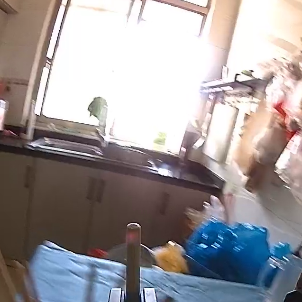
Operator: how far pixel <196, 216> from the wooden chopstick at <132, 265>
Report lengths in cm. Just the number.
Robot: 139
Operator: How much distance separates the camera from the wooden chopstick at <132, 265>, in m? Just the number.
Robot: 0.12
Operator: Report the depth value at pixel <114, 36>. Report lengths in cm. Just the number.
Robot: 214
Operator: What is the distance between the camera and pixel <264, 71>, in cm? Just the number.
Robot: 120
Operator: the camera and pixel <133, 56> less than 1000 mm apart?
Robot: nope
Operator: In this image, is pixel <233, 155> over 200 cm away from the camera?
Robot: nope
